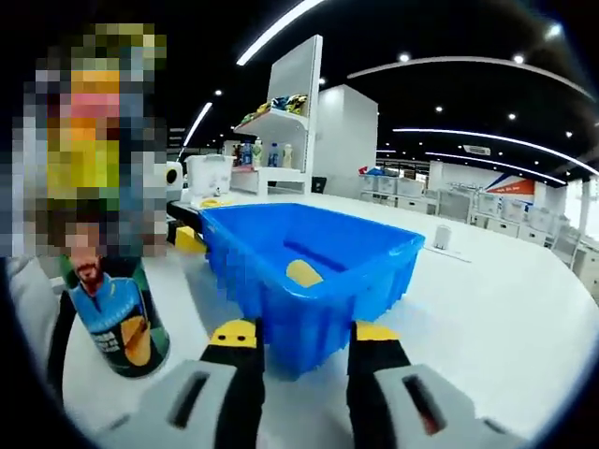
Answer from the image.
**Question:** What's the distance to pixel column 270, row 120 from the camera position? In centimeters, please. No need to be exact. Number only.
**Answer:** 116

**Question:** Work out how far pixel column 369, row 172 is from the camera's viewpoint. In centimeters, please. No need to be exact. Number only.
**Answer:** 270

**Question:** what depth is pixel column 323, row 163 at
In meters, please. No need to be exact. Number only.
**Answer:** 2.98

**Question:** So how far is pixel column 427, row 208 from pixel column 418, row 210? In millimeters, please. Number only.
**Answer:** 117

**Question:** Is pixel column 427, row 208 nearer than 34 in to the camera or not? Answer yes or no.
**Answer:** No.

